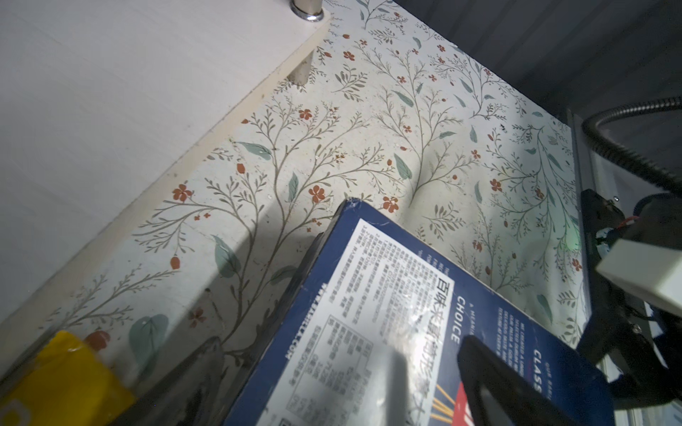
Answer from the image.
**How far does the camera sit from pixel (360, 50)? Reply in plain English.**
It's 0.334 meters away.

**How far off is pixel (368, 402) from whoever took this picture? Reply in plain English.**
Around 0.100 meters.

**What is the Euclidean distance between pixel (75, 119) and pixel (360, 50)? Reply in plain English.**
Around 0.315 meters.

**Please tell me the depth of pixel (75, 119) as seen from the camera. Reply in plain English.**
Approximately 0.118 meters.

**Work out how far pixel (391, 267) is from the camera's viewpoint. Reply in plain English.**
Somewhere near 0.128 meters.

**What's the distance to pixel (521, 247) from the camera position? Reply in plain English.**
About 0.276 meters from the camera.

